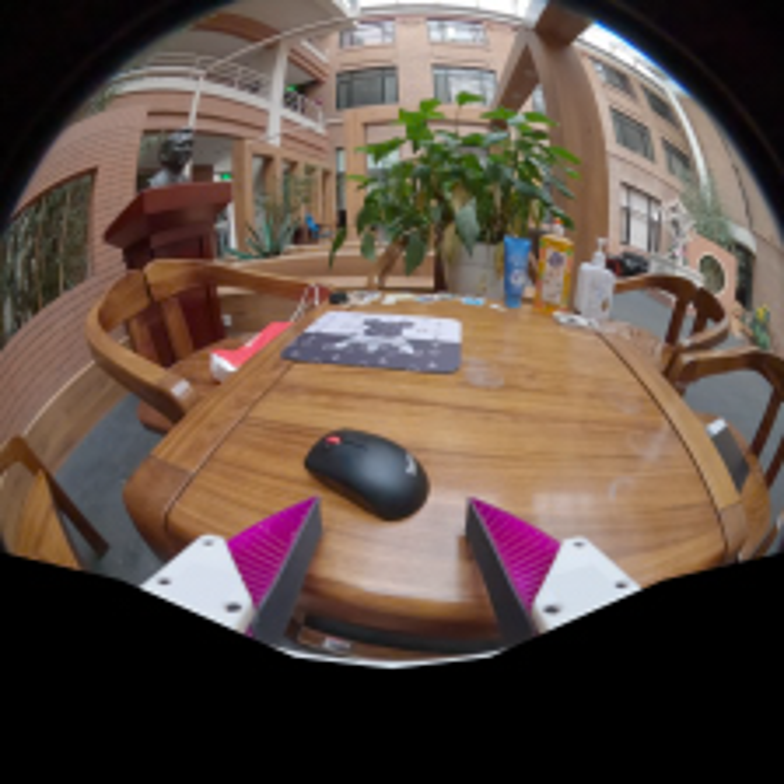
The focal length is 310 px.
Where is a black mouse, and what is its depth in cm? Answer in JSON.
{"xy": [372, 470], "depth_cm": 20.9}
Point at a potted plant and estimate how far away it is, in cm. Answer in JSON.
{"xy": [460, 194], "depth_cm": 87.2}
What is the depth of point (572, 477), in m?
0.223
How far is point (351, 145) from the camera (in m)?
3.727
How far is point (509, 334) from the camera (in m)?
0.494
